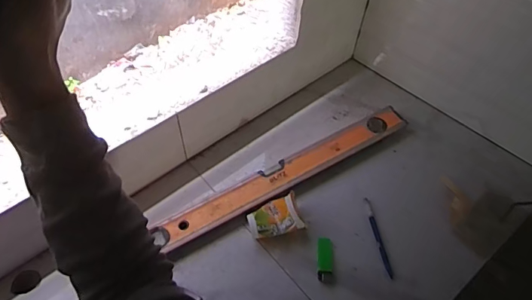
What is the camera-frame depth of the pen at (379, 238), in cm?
73.8
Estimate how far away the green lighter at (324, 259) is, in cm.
70.8
